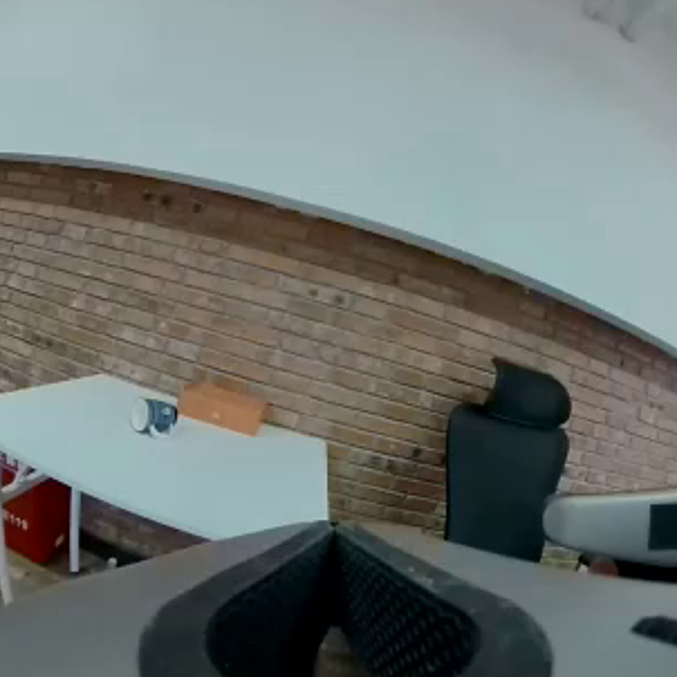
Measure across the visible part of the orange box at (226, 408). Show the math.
Actual size ≈ 23.5 cm
Opposite edges: (180, 394), (260, 418)
Size in pixels = √((260 − 180)² + (418 − 394)²) = 84 px
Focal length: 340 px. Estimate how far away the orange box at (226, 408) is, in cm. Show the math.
Depth = focal length × actual size / size in pixels = 340 × 23.5 / 84 = 95.1 cm
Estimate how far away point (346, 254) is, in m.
1.019
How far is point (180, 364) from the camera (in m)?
1.036
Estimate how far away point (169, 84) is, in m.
0.830
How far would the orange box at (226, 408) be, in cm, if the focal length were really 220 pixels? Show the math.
Depth = focal length × actual size / size in pixels = 220 × 23.5 / 84 = 61.5 cm
